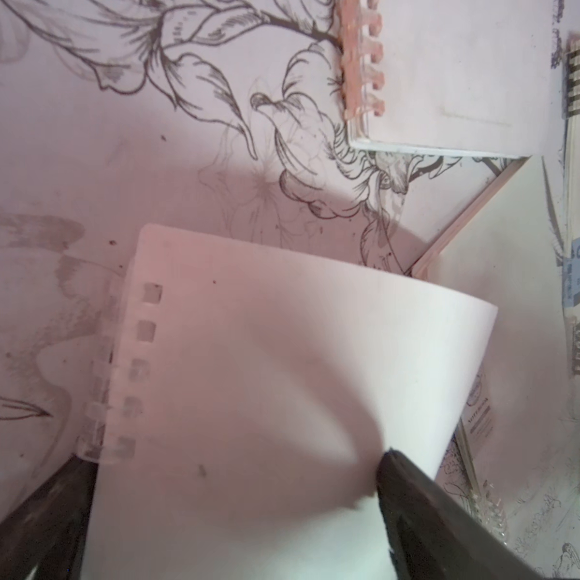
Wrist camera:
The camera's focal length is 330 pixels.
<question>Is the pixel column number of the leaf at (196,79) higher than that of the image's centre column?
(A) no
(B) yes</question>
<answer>A</answer>
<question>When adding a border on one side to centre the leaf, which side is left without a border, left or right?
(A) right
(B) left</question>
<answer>A</answer>
